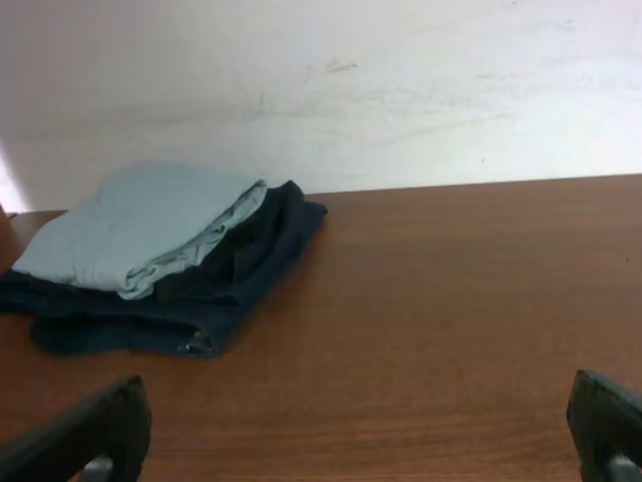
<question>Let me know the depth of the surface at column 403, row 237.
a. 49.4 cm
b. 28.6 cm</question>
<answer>a</answer>
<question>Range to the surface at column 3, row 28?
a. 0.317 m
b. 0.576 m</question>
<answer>b</answer>
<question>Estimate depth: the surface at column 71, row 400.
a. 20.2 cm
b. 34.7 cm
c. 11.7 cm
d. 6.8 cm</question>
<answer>b</answer>
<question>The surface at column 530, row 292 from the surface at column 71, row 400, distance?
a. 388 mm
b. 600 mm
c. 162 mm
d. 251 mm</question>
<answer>a</answer>
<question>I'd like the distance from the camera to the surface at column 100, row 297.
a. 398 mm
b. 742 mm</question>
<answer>a</answer>
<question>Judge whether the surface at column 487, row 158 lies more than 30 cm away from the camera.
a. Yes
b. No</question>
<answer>a</answer>
